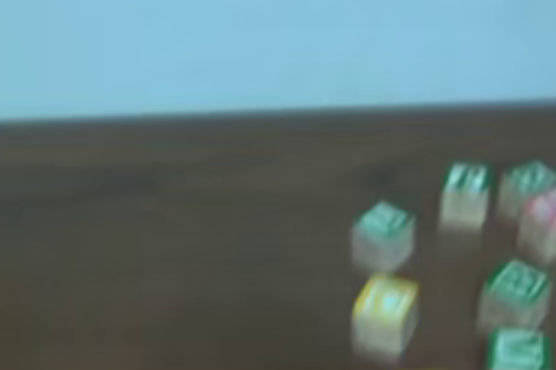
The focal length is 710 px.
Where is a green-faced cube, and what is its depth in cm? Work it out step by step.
Position in the image: (381, 233)
Endpoints: (353, 237), (412, 237)
Apparent span = 412 − 353 = 59 px
Real span ≈ 3.9 cm
Distance from the camera = focal length × real span / apparent span = 710 × 3.9 / 59 = 46.9 cm
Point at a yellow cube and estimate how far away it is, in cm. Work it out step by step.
Position in the image: (386, 303)
Endpoints: (385, 276), (385, 355)
Apparent span = 355 − 276 = 79 px
Real span ≈ 4.6 cm
Distance from the camera = focal length × real span / apparent span = 710 × 4.6 / 79 = 41.3 cm
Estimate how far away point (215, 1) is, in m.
0.586
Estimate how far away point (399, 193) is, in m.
0.534
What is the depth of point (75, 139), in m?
0.644
